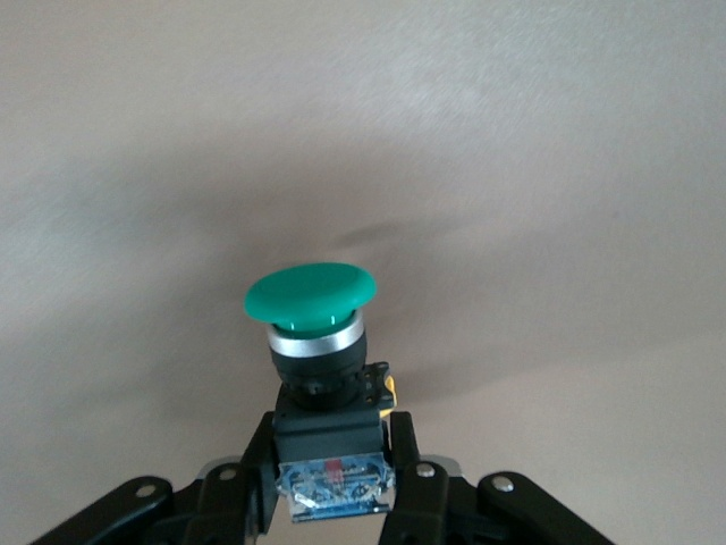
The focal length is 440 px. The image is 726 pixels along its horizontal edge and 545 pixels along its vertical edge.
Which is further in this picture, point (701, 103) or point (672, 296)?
point (672, 296)

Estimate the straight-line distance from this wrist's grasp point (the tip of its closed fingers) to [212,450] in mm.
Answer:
69

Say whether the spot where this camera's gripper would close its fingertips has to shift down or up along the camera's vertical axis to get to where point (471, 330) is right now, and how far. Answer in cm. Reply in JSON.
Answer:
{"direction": "up", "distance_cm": 3.6}

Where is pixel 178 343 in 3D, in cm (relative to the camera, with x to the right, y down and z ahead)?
(-7.7, 2.8, 18.0)

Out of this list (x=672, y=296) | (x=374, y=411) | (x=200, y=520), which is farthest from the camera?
(x=672, y=296)

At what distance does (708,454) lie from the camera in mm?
207

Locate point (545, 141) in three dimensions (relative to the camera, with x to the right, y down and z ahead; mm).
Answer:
(66, -49, 161)

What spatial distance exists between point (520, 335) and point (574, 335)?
24 mm

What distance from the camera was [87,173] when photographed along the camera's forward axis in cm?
15.9

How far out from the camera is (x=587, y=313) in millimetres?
183

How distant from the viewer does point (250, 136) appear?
0.515 ft

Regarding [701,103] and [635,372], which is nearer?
[701,103]

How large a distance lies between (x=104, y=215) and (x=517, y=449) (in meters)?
0.201

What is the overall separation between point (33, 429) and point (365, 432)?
15.6cm

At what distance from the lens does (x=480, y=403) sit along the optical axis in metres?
0.194

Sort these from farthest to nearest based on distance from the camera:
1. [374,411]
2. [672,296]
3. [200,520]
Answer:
1. [672,296]
2. [374,411]
3. [200,520]

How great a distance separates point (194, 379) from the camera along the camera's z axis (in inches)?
7.30

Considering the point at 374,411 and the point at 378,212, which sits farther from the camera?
the point at 378,212

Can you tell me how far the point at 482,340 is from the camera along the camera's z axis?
0.185m

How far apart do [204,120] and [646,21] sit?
0.516 feet

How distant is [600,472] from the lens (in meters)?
0.208

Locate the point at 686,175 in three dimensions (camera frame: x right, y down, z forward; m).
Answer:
(0.123, -0.038, 0.167)

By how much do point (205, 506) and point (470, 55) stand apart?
15.7cm

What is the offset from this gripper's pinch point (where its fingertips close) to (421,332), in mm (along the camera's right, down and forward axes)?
(34, -36, 19)

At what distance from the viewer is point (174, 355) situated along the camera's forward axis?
0.182 meters

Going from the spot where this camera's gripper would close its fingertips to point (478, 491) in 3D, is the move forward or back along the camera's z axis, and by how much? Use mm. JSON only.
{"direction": "back", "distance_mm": 50}

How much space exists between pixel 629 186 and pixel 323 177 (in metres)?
0.117
